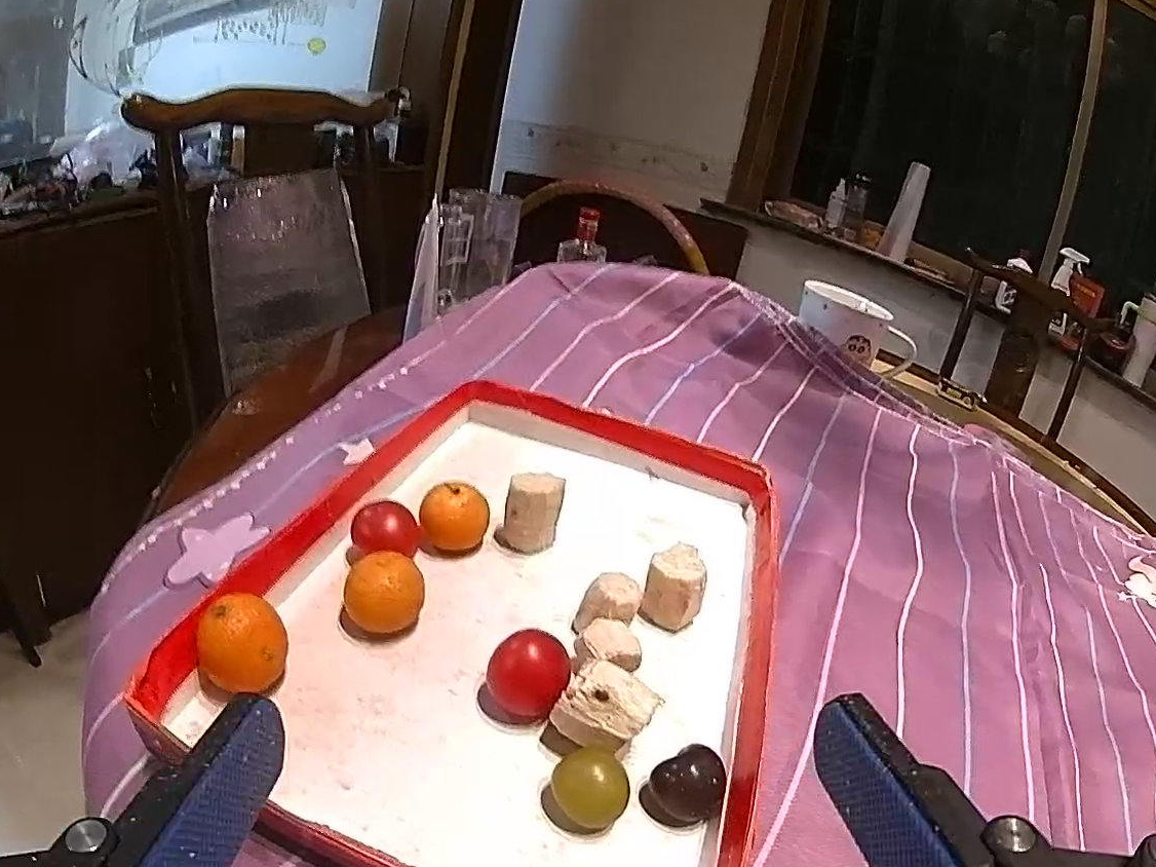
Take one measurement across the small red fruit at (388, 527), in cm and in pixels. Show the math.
Physical span ≈ 3.2 cm
Endpoints: (350, 526), (420, 529)
Apparent span = √((420 - 350)² + (529 - 526)²) = 70 px
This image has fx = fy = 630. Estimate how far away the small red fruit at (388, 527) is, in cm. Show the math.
Depth = focal length × physical span / apparent span = 630 × 3.2 / 70 = 28.8 cm
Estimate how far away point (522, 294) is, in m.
0.525
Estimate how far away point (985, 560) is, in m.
0.382
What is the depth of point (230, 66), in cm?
96.9
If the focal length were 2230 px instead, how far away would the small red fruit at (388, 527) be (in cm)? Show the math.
Depth = focal length × physical span / apparent span = 2230 × 3.2 / 70 = 101.9 cm
